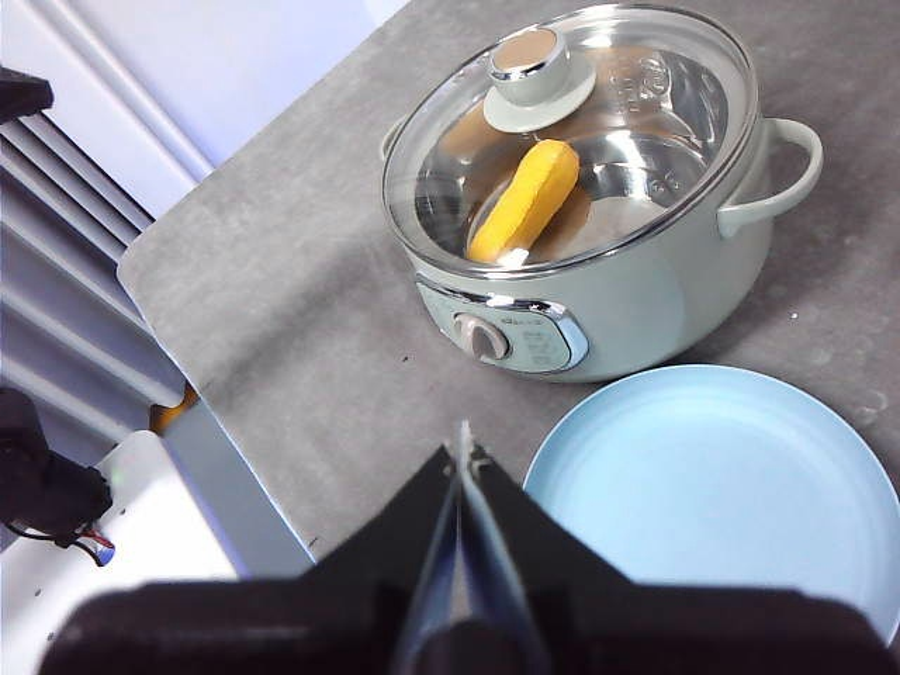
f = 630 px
how far is the yellow corn off the gripper centerline, left or right? No need to be exact.
6 centimeters to the right.
I need to center on the lid at pixel (644, 87). Shift left or right?
Right.
How far in front of the tool tip does the lid at pixel (644, 87) sit along the tool axis, ignoring sideways offset? No need to be exact.
About 37 centimeters.
Operator check: the plate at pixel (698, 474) left or right of TCP?
Right.
Determine, in the wrist camera frame, whether the TCP must shift up or down to point straight at the plate.
Down.
In the gripper's frame, what's the up/down move from the current aim to the yellow corn? No need to be exact.
1 centimeter up.
How far ahead along the tool axis is the plate from the TCP? No need to be exact.
About 21 centimeters.
